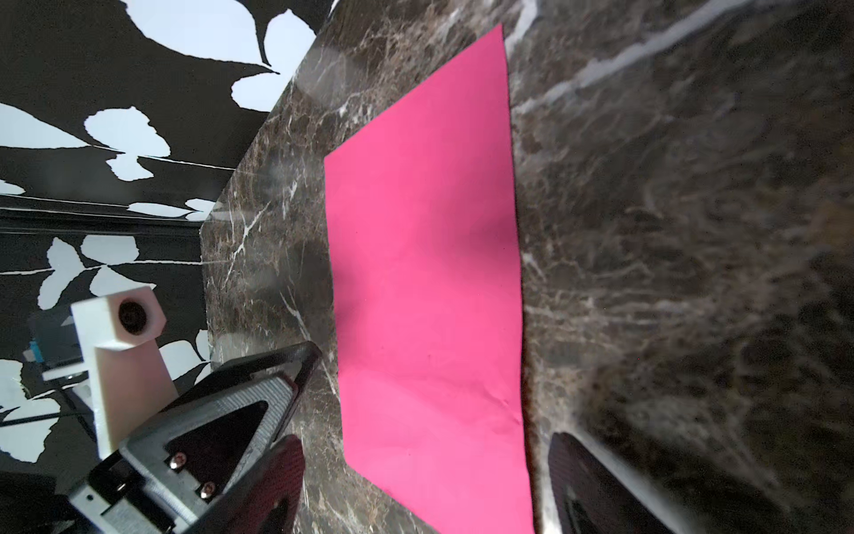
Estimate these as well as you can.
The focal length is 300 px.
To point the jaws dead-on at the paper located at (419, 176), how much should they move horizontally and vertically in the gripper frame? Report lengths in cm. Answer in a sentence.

You'd go 0.3 centimetres to the left and 6.1 centimetres up.

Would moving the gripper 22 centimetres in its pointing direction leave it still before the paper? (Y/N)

N.

